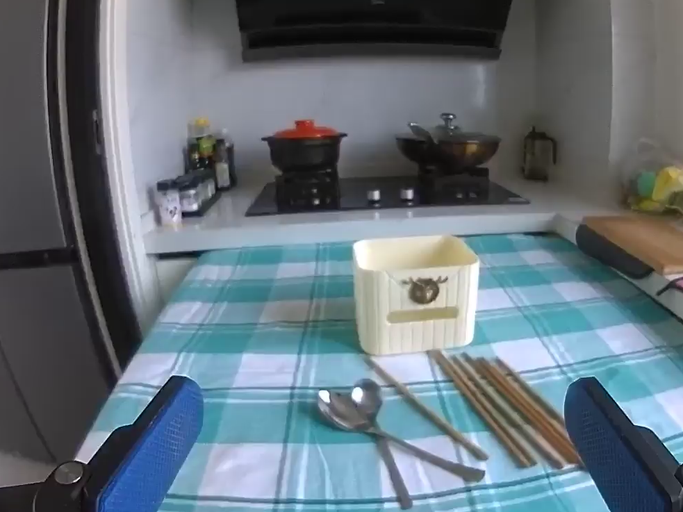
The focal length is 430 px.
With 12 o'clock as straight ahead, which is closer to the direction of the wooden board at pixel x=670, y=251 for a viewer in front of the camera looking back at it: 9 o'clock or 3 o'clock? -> 9 o'clock
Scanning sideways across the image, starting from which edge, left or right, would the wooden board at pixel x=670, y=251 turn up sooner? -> right
